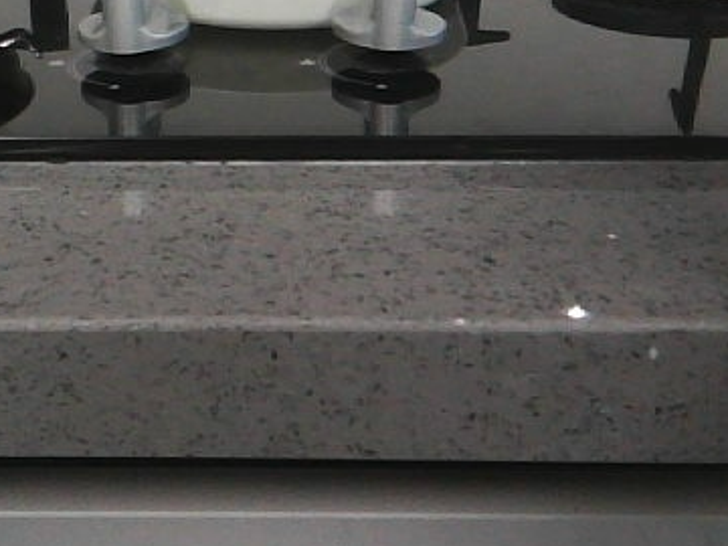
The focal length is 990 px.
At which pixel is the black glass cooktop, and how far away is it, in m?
(53, 61), 0.842 m
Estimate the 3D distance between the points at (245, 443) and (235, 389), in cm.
1.6
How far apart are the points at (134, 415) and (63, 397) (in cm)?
1.8
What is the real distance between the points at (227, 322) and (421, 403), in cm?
5.1
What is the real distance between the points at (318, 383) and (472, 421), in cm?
3.9
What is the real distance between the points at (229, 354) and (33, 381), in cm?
4.8
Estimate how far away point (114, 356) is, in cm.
23.6
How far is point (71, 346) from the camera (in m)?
0.234
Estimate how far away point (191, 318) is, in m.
0.234
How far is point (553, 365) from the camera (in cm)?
23.4
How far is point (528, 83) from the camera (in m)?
0.838
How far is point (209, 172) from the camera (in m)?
0.309
